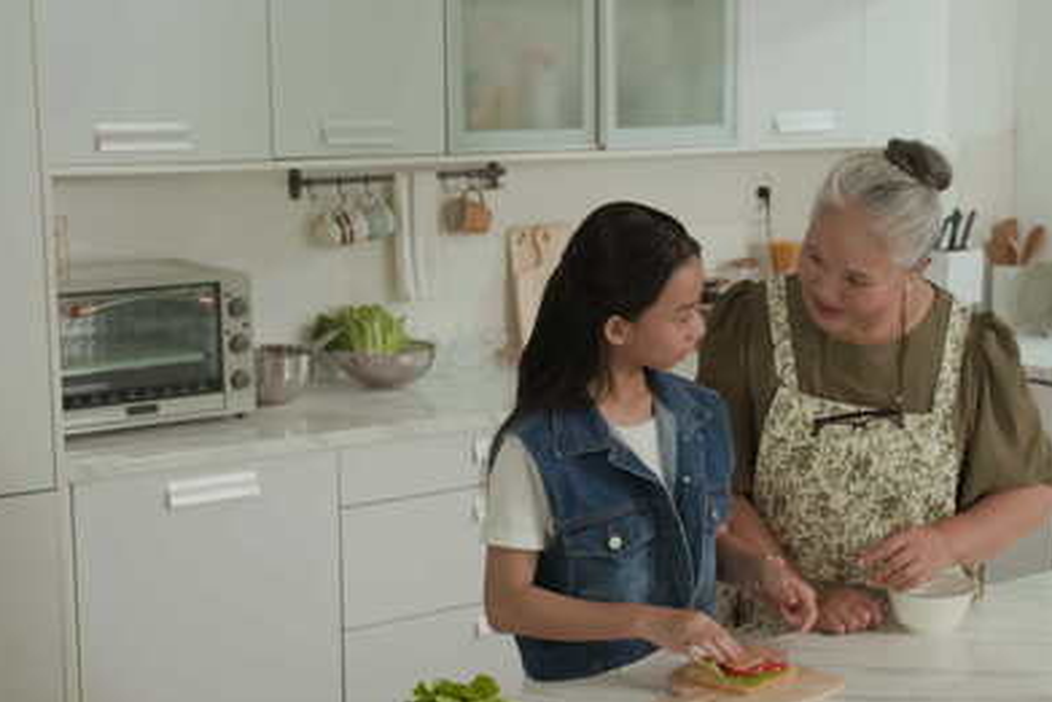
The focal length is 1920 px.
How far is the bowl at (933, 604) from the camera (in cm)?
259.8
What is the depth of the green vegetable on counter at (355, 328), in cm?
449.6
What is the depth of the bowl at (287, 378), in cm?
428.9
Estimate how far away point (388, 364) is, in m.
4.45
